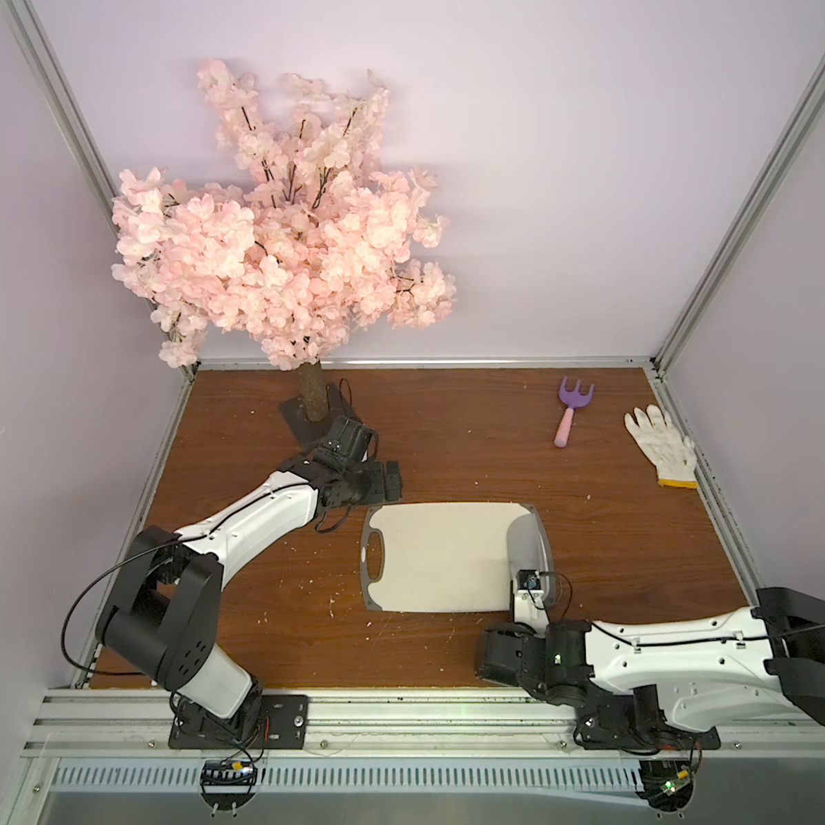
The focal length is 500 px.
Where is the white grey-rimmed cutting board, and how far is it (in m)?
(443, 558), 0.918 m
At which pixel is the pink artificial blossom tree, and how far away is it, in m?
(289, 253), 0.736 m
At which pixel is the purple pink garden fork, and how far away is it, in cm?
(576, 398), 115.1 cm
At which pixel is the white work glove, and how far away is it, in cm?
(673, 456), 105.3 cm
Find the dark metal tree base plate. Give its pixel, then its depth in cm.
(309, 432), 110.6 cm
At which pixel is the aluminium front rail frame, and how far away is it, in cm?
(429, 725), 76.3 cm
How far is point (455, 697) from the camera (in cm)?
78.5
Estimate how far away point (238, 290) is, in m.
0.723
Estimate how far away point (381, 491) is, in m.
0.805
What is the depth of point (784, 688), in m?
0.418
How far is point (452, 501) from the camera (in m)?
1.002
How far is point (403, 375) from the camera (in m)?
1.226
